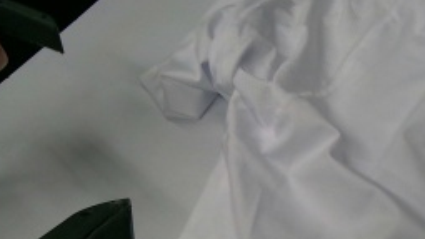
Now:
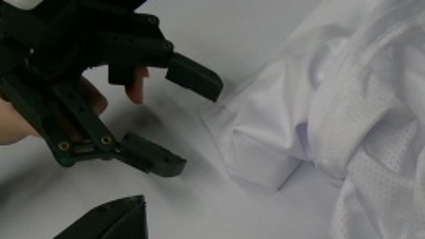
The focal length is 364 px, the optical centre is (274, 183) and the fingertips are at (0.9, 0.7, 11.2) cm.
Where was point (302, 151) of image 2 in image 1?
[209, 83]
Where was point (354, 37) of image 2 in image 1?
[237, 5]
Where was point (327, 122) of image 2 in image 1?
[219, 57]
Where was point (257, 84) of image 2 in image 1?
[178, 48]
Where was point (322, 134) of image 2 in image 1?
[216, 64]
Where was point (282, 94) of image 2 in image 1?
[194, 49]
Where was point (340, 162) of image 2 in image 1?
[228, 79]
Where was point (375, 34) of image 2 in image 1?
[251, 0]
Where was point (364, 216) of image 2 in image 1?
[248, 112]
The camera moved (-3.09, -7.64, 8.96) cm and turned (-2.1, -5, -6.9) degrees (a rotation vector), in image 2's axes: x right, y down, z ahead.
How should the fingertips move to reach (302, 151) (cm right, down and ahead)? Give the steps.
In image 1: (209, 83)
Lens distortion: small
Corrected for the turn = (209, 83) rotated by (2.1, 5, 6.9) degrees = (254, 64)
Disparity in y = 64 − 151 = -87 px
Pixels from centre = 64 − 183 = -119 px
Depth = (focal length × move down − pixels from centre × move ahead) ÷ disparity = (364 × (-7.64) − (-119) × 8.96) ÷ (-87) = (-2780.96 − (-1066.24)) ÷ (-87) = -1714.72 ÷ (-87) = 19.7 cm
Right of the camera = (x − centre x) × depth ÷ focal length = (302 − 274) × 19.7 ÷ 364 = 1.5 cm
Down from the camera = (y − centre y) × depth ÷ focal length = (151 − 183) × 19.7 ÷ 364 = -1.7 cm
From the fingertips = (right, down, depth) − fingertips = (1.5, -1.7, 19.7) − (0.9, 0.7, 11.2) = (0.6, -2.4, 8.5) cm
Is that point where the fingertips would close? no
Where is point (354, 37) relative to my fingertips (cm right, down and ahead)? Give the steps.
In image 1: (237, 5)
Lens distortion: small
Corrected for the turn = (237, 5) rotated by (2.1, 5, 6.9) degrees = (291, -13)
Disparity in x = 291 − 354 = -63 px
Pixels from centre = 291 − 274 = 17 px
Depth = (focal length × move right − pixels from centre × move ahead) ÷ disparity = (364 × (-3.09) − 17 × 8.96) ÷ (-63) = (-1124.76 − 152.32) ÷ (-63) = -1277.08 ÷ (-63) = 20.3 cm
Right of the camera = (x − centre x) × depth ÷ focal length = (354 − 274) × 20.3 ÷ 364 = 4.5 cm
Down from the camera = (y − centre y) × depth ÷ focal length = (37 − 183) × 20.3 ÷ 364 = -8.1 cm
From the fingertips = (right, down, depth) − fingertips = (4.5, -8.1, 20.3) − (0.9, 0.7, 11.2) = (3.6, -8.8, 9.1) cm
Is that point where the fingertips would close? no
